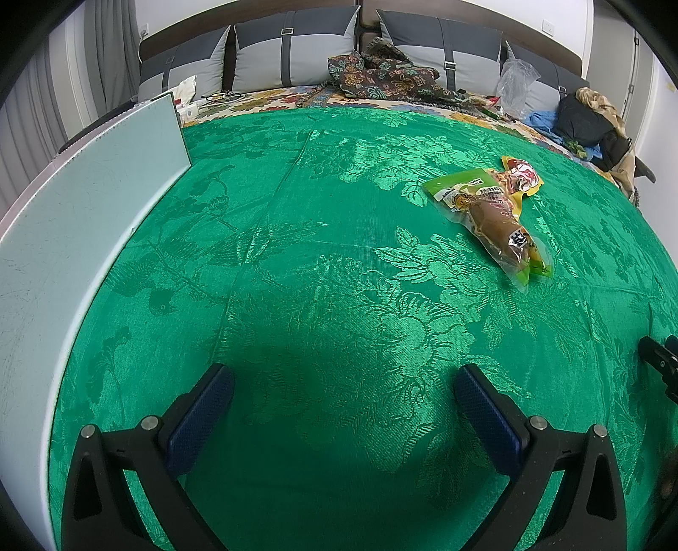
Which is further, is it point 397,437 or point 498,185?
point 498,185

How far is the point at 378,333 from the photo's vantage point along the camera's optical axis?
124 mm

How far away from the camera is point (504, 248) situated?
0.136 m

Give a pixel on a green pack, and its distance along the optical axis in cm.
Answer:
(487,216), 15.1 cm

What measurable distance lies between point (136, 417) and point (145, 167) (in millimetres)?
211

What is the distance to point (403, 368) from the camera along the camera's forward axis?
0.370ft

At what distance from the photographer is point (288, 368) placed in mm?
113

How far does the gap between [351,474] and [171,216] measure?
0.227 metres

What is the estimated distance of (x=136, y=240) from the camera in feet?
0.553

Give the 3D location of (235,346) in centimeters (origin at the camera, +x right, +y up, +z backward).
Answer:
(-5.2, -2.7, -11.9)

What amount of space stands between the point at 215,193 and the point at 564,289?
0.293 metres

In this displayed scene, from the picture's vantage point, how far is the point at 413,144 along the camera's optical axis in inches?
10.21

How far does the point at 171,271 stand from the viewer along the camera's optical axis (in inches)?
5.81

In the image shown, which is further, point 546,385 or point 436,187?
point 436,187

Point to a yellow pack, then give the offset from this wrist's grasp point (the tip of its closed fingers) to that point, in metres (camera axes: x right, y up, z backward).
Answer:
[523, 173], offset (0.185, 0.154, -0.068)

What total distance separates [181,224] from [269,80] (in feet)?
3.571

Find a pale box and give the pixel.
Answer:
[85, 203]

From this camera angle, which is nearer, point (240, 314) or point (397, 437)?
point (397, 437)

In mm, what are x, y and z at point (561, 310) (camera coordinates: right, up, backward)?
(146, -13, -128)

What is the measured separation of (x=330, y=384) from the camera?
0.109 meters
